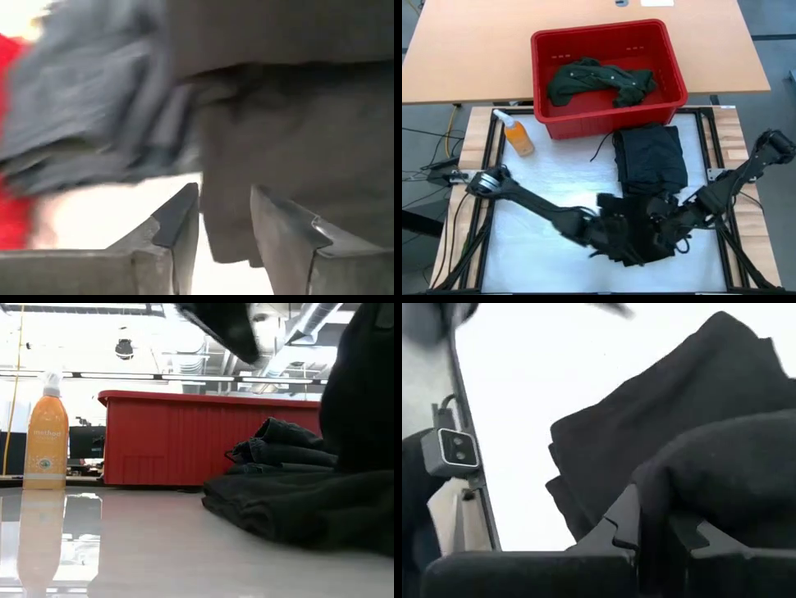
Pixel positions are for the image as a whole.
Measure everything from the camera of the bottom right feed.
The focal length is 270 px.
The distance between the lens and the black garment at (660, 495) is 8.5 cm.
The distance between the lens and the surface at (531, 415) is 31.8 cm.
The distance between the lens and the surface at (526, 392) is 32.8 cm.
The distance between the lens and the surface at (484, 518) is 31.3 cm.
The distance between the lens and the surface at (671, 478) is 9.0 cm.
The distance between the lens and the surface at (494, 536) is 30.5 cm.
